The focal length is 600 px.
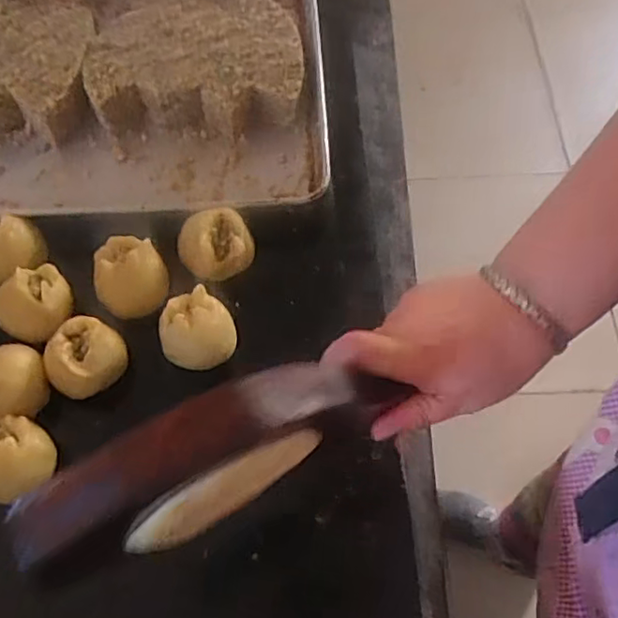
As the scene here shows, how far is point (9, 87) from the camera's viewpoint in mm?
689

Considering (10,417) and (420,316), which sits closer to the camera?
(420,316)

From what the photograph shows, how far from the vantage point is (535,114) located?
2085 millimetres

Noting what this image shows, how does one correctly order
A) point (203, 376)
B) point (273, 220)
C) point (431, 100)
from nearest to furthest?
1. point (203, 376)
2. point (273, 220)
3. point (431, 100)

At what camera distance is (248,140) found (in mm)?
731

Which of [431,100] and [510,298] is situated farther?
[431,100]

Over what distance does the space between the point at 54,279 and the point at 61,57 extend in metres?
0.296

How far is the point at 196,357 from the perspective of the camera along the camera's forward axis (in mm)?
563

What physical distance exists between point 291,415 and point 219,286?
365 millimetres

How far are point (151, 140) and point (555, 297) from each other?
0.535 m

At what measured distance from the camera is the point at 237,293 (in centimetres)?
63.1

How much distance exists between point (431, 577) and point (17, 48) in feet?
2.417

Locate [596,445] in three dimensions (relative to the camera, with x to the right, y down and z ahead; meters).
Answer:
(0.276, 0.133, 0.594)

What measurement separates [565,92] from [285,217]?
5.784 feet

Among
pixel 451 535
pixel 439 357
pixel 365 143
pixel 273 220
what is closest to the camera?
pixel 439 357

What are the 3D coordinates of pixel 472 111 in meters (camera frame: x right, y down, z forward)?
(0.514, -0.625, 2.012)

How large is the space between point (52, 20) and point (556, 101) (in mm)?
1787

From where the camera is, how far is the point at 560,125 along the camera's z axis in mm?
2110

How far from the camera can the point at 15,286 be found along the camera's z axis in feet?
1.866

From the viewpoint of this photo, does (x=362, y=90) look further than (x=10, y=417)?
Yes

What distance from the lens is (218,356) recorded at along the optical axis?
56.9 cm

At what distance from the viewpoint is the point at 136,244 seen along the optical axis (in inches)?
23.68

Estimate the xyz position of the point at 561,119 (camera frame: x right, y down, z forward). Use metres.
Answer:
(0.826, -0.619, 2.104)
